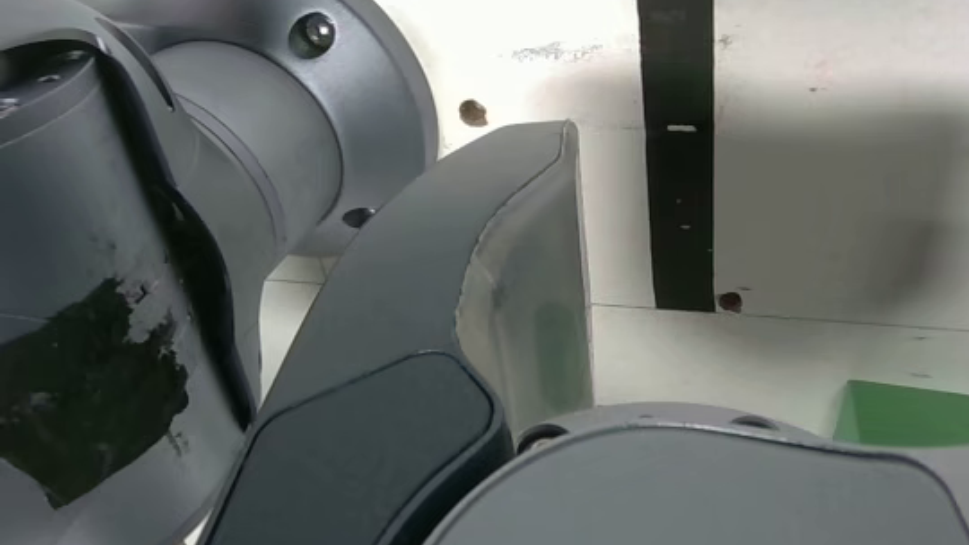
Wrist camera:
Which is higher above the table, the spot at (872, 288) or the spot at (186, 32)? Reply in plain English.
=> The spot at (186, 32) is higher.
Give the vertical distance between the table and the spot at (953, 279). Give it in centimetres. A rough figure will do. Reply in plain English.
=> It's 0 centimeters up.
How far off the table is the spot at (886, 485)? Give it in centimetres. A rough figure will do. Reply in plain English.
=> Its height is 15 centimeters.
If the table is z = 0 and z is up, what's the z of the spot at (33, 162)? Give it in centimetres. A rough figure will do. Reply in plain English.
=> Its height is 10 centimeters.
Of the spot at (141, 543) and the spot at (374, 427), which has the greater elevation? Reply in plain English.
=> The spot at (374, 427) is higher.
